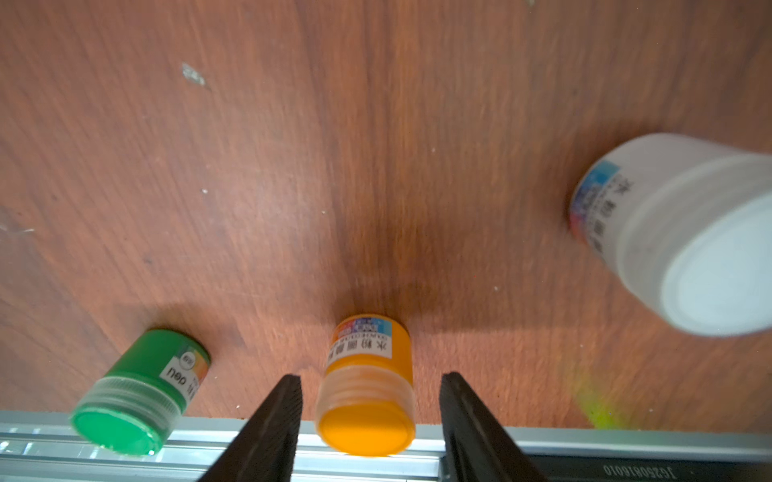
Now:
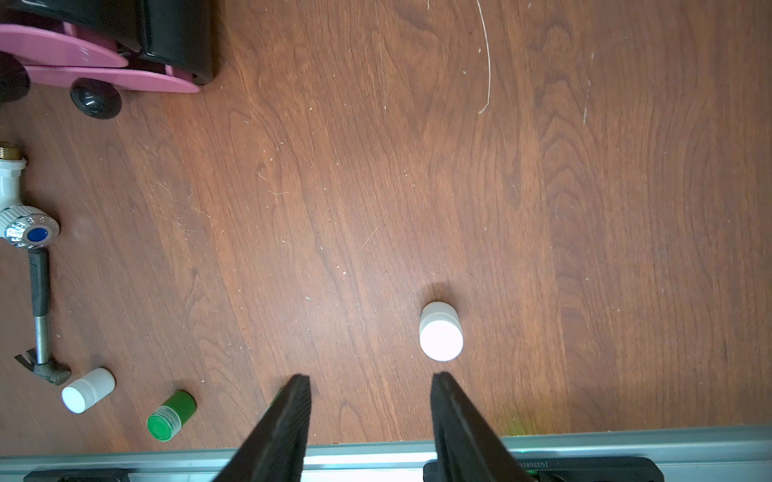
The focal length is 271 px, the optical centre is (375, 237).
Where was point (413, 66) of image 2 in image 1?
out of view
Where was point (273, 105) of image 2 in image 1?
out of view
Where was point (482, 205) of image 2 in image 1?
out of view
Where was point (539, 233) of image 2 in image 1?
out of view
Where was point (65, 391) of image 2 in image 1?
out of view
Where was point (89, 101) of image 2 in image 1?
out of view
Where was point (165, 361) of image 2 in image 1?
out of view
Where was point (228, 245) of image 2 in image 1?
out of view
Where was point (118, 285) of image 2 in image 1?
out of view
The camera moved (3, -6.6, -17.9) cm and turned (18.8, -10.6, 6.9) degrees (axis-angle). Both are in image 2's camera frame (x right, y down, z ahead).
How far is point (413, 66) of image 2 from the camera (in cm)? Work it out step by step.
In image 1: out of view, so can't triangulate
Depth by eye ≈ 20.2 cm
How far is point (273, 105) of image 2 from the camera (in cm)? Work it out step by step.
In image 1: out of view, so can't triangulate
Depth by eye ≈ 23.0 cm
